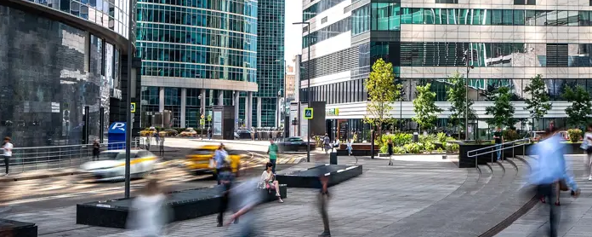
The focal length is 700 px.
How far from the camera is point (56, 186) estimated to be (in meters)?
27.4

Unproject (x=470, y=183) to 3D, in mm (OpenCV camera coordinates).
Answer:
(5967, 2219, 23711)

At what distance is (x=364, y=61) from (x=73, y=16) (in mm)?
37628

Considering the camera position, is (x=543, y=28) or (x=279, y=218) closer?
(x=279, y=218)

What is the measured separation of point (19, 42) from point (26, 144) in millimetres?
5442

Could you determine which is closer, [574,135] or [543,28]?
[574,135]

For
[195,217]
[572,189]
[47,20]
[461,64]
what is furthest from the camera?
[461,64]

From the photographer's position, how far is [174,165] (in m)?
36.8

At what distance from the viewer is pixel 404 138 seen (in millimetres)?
52815

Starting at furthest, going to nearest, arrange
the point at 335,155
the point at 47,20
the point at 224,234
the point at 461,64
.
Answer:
1. the point at 461,64
2. the point at 47,20
3. the point at 335,155
4. the point at 224,234

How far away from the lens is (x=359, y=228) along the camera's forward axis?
48.2ft

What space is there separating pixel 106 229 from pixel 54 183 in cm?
1439

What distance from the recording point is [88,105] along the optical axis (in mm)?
45827

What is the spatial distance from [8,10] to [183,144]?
119 ft

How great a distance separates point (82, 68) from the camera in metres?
44.3

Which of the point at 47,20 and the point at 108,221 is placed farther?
the point at 47,20

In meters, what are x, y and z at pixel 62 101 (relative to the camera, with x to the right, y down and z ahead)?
(-13.49, -0.94, 41.55)

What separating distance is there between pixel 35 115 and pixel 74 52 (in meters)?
5.55

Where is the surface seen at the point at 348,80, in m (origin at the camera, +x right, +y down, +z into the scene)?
(5.83, -4.18, 78.11)

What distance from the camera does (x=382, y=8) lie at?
71.2 metres

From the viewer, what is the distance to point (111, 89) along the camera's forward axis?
57.5 m

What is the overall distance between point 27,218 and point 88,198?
5.63m

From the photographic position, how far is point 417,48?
71.0 meters
